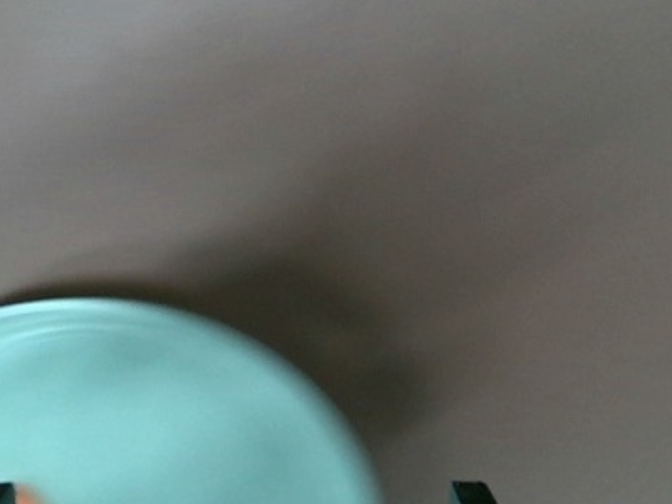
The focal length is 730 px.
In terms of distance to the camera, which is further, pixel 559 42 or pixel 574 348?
pixel 574 348

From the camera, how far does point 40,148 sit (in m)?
0.231

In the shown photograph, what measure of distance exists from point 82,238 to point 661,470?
238mm

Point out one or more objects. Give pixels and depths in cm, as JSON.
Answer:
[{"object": "green plate", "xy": [165, 421], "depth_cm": 25.9}]

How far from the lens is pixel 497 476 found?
11.43 inches

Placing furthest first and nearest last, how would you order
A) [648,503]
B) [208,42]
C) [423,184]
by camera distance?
[648,503] > [423,184] > [208,42]

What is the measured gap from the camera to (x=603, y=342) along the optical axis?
0.912ft

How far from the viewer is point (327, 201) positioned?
0.816 ft

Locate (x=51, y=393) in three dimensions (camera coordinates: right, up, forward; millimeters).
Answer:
(-99, -49, 250)

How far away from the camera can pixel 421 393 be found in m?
0.275

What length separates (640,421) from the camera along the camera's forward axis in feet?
0.952

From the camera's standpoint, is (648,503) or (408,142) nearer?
(408,142)

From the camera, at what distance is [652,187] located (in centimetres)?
26.2

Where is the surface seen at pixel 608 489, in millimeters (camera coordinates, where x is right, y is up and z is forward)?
(106, -93, 298)

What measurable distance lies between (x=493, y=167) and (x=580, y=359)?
82 millimetres

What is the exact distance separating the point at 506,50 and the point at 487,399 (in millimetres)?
127

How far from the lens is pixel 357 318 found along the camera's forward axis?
0.263m

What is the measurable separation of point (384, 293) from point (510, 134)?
6.9 cm
